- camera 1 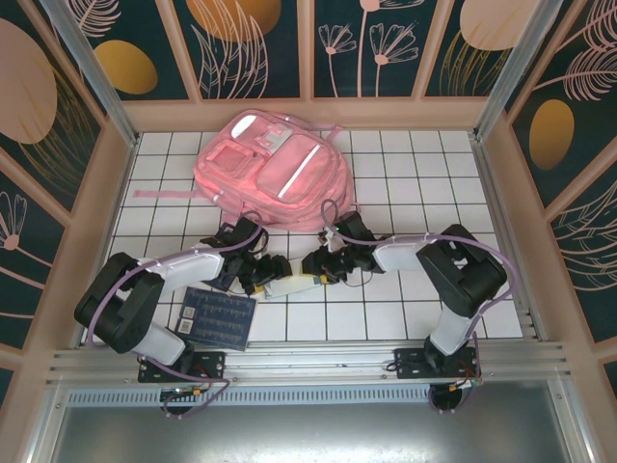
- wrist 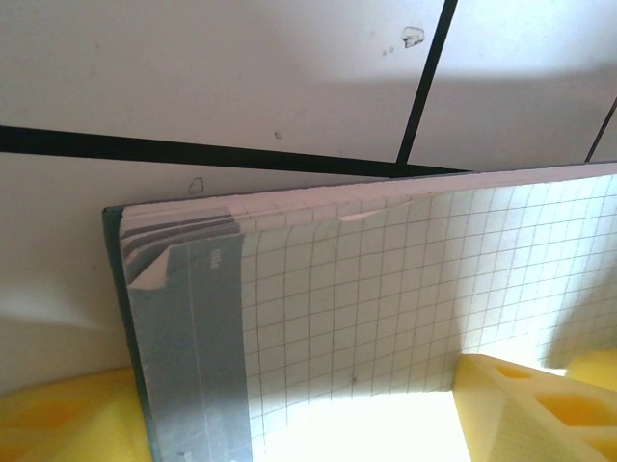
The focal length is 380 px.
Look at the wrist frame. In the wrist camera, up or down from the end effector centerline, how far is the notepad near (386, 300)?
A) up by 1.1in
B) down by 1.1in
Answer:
A) up by 1.1in
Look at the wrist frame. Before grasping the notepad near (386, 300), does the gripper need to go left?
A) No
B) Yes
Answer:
A) No
